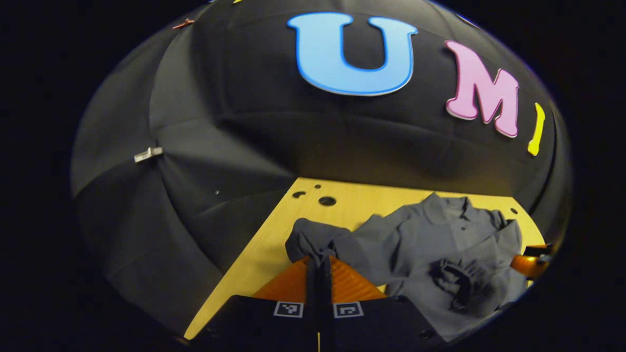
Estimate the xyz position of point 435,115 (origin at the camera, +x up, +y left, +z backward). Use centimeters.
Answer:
(19.0, -32.0, -33.3)

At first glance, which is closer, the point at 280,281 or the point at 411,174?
the point at 280,281

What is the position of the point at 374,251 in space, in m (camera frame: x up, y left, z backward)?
(-0.173, -0.123, -0.291)

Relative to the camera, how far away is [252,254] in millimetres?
298

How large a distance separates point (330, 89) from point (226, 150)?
36.9 centimetres

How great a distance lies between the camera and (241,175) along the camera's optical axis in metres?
0.524

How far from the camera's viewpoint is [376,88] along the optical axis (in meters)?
0.329

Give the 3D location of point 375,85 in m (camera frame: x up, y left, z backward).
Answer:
(0.245, -0.145, -0.326)

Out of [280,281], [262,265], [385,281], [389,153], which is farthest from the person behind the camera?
[389,153]

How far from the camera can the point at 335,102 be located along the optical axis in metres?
0.379

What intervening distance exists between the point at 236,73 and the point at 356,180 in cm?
54.0

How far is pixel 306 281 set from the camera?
3.56 inches

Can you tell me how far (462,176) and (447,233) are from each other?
26.3 cm

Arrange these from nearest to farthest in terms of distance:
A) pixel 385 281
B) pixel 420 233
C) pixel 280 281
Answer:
1. pixel 280 281
2. pixel 385 281
3. pixel 420 233

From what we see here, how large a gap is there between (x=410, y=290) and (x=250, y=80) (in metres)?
0.648

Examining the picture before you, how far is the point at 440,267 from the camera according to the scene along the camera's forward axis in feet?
0.689

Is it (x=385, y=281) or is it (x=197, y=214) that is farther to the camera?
(x=197, y=214)

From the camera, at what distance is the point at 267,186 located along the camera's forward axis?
0.575 metres

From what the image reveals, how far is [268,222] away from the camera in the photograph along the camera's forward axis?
0.396m

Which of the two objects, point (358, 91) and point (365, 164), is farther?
point (365, 164)

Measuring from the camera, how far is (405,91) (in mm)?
319

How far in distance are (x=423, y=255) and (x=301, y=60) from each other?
575 millimetres

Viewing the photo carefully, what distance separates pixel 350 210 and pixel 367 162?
172mm
